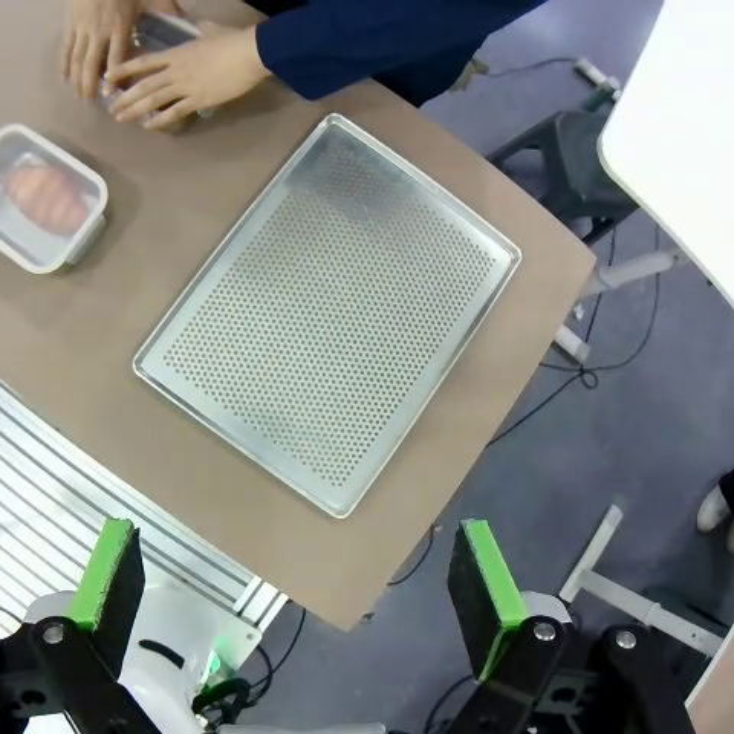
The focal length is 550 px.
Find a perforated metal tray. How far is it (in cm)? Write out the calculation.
Location: (328, 306)
Endpoints: (226, 235), (436, 389)
Size in pixels = √((436 − 226)² + (389 − 235)²) = 260 px
Actual size ≈ 30.9 cm
Distance from the camera = focal length × actual size ÷ size in pixels = 550 × 30.9 ÷ 260 = 65.4 cm
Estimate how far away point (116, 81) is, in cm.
58.4
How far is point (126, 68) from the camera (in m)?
0.552
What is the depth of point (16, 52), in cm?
62.9
